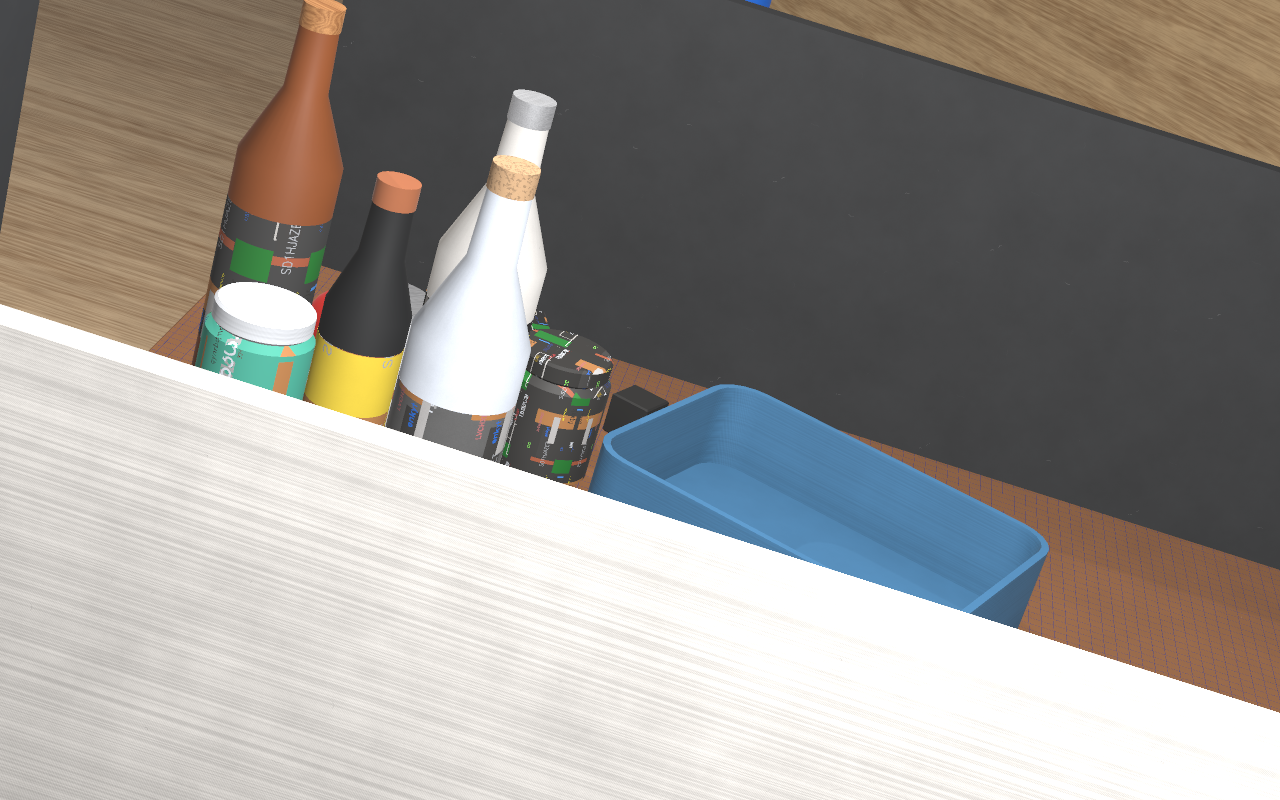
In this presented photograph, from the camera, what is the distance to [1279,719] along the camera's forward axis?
1001mm

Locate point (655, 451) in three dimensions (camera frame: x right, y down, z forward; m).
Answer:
(0.012, 0.039, 1.668)

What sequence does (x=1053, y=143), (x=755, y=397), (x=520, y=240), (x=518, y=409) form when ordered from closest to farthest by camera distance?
(x=520, y=240), (x=518, y=409), (x=755, y=397), (x=1053, y=143)

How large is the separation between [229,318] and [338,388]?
0.387 ft

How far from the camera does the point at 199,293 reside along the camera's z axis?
3431 mm

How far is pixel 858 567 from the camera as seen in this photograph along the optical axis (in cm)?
166.3

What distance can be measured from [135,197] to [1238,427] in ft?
7.24

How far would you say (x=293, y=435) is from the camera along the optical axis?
39.60 inches

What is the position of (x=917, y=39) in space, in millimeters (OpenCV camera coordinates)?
(708, -919, 5683)

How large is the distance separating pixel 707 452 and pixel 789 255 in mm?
340

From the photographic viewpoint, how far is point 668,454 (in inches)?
66.60

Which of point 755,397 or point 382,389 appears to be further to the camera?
point 755,397

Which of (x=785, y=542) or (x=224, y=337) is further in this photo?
(x=785, y=542)

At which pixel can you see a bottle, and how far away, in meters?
(285,174), 1.550 meters

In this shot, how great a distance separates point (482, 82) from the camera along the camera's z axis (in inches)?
79.32

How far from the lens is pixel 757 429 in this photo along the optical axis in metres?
1.74

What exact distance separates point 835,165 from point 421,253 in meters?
0.40

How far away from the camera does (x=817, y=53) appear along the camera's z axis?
6.431 ft
